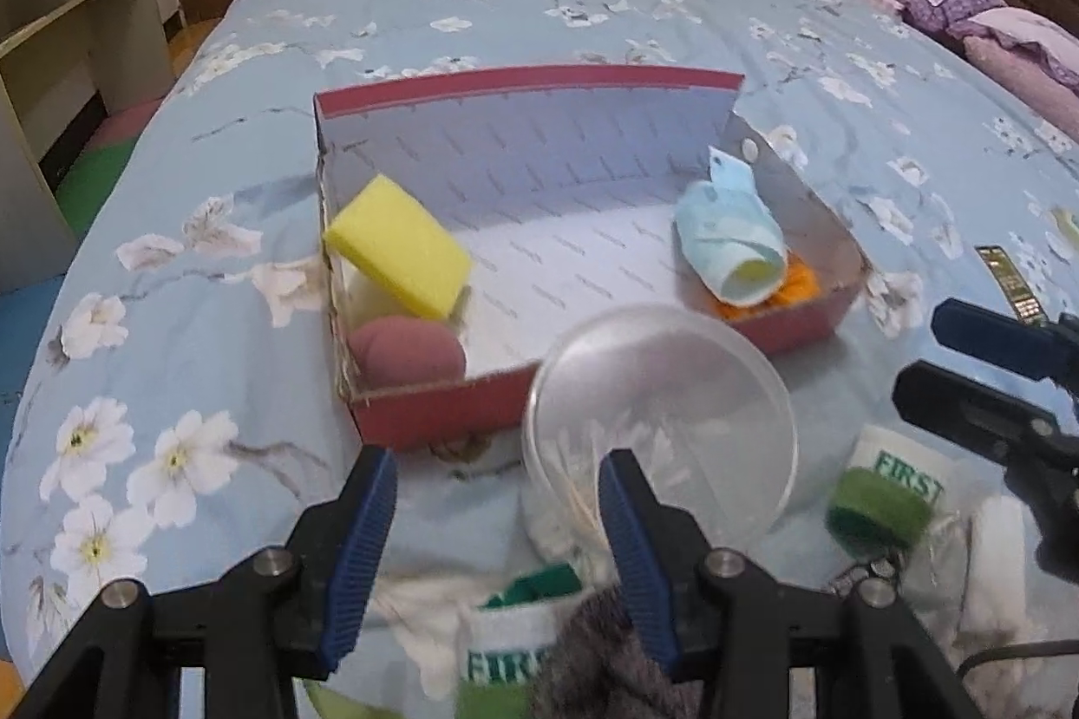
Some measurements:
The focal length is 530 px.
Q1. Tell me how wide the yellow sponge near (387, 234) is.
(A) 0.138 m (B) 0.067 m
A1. B

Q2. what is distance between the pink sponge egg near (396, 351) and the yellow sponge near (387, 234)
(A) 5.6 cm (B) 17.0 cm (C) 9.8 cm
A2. A

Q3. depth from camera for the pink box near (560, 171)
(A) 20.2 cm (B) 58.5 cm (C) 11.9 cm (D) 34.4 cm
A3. D

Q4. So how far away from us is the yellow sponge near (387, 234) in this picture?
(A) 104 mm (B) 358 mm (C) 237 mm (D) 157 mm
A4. C

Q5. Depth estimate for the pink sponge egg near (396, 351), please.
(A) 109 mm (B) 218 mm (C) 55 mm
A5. B

